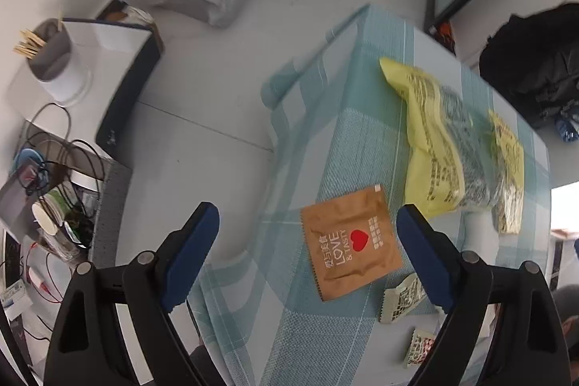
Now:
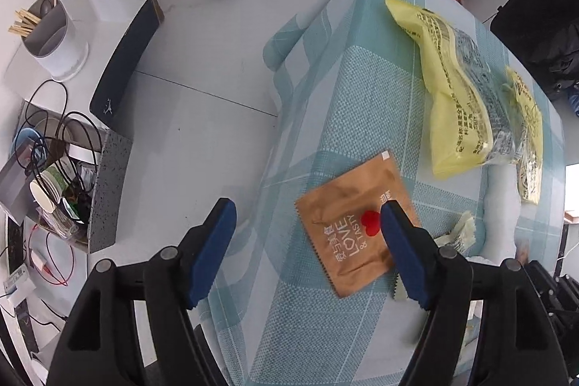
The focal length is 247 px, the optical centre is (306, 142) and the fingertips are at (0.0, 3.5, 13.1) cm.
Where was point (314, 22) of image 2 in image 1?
[310, 68]
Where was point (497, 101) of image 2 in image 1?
[474, 153]
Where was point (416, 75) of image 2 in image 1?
[402, 130]
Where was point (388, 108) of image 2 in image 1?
[376, 165]
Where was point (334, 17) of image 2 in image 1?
[330, 68]
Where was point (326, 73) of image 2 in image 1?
[323, 128]
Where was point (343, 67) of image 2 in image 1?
[338, 129]
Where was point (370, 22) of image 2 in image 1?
[363, 82]
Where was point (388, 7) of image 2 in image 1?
[381, 67]
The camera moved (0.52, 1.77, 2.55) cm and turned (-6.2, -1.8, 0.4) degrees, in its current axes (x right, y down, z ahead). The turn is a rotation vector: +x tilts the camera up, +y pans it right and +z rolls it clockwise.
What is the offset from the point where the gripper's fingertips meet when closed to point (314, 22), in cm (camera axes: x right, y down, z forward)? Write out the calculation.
In image 1: (310, 68)
Lens distortion: too large to triangulate
Depth ≈ 28.6 cm
Right of the camera ≈ 1.0 cm
Down from the camera ≈ -15.2 cm
From the fingertips = (right, down, depth) - fingertips = (1.0, -15.2, 28.6) - (0.0, 3.5, 13.1) = (1.0, -18.7, 15.5) cm
Between the fingers? no
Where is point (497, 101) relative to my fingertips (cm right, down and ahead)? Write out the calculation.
In image 1: (474, 153)
Lens distortion: too large to triangulate
Depth ≈ 14.7 cm
Right of the camera ≈ 14.9 cm
Down from the camera ≈ -3.2 cm
From the fingertips = (right, down, depth) - fingertips = (14.9, -3.2, 14.7) - (0.0, 3.5, 13.1) = (14.9, -6.7, 1.6) cm
Between the fingers? no
